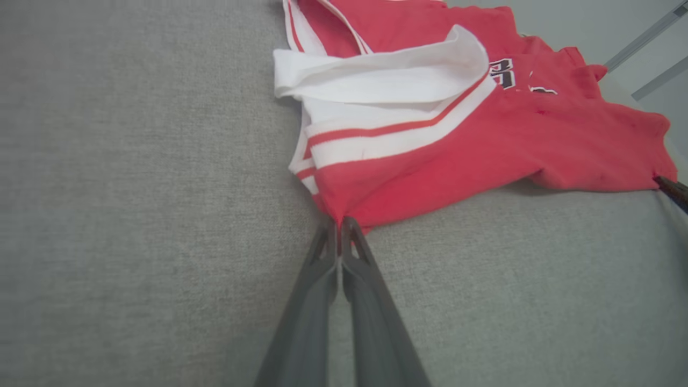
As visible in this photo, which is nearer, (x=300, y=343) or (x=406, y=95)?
(x=300, y=343)

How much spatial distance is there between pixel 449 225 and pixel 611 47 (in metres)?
1.073

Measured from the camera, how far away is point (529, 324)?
5.75 inches

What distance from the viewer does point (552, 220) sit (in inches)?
7.30

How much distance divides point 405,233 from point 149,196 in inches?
4.41

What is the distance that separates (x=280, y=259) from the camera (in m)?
0.108

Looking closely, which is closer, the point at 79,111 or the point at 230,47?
the point at 79,111

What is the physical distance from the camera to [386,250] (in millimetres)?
127

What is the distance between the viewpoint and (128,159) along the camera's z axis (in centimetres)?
10.1

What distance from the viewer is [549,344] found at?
14.7 cm

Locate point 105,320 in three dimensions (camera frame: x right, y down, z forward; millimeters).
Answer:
(-76, 37, 80)

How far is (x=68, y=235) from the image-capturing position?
84mm

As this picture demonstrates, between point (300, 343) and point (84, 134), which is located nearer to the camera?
point (300, 343)

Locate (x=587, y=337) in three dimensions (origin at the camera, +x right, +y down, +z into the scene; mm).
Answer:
(155, 85, 159)

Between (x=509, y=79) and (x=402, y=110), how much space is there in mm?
137

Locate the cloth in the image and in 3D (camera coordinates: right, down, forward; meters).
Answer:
(457,140), at (0.069, -0.039, 0.159)

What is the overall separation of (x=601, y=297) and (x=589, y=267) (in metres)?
0.021

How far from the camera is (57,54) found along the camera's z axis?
0.372 ft
